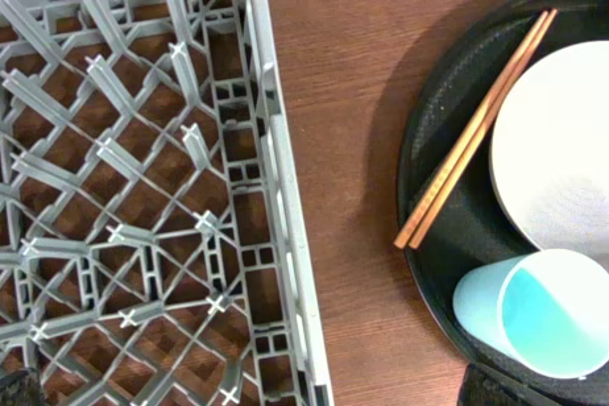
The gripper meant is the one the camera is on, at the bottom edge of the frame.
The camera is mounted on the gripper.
the cup at <537, 302> left or right of hand: right
tool tip to the cup at <537, 302> along axis: 18.8 cm
